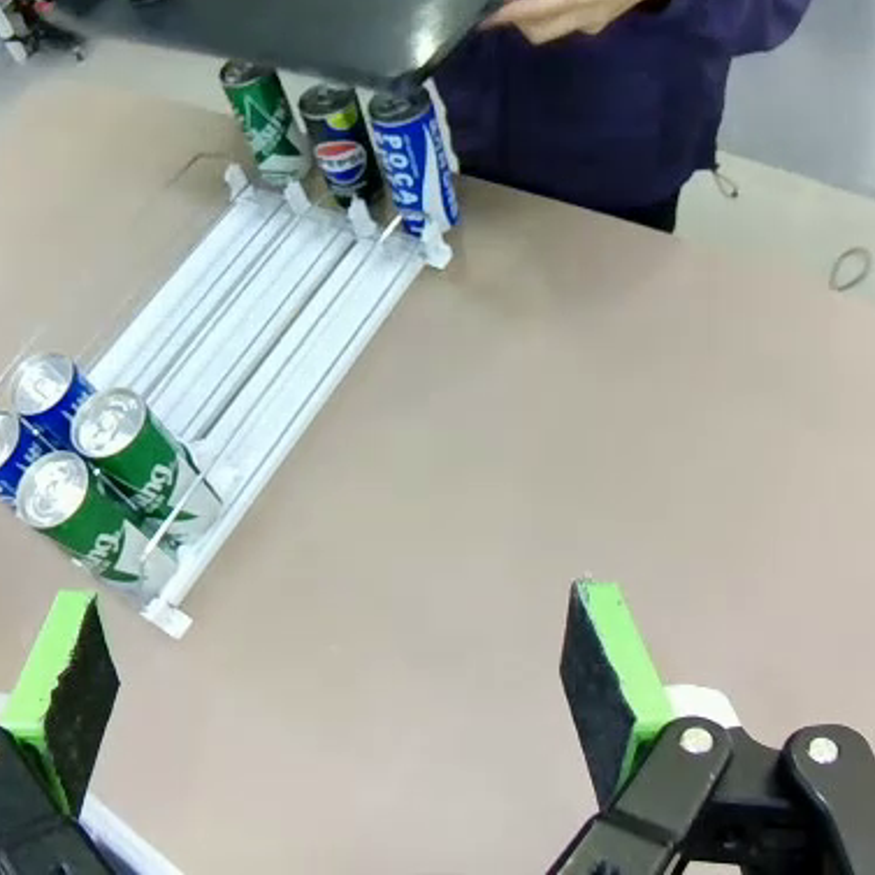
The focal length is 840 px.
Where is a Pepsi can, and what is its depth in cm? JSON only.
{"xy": [405, 119], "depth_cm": 62.9}
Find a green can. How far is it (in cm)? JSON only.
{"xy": [63, 502], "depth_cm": 47.7}
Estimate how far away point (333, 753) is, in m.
0.487
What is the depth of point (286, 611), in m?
0.554
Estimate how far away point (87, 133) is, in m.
0.969
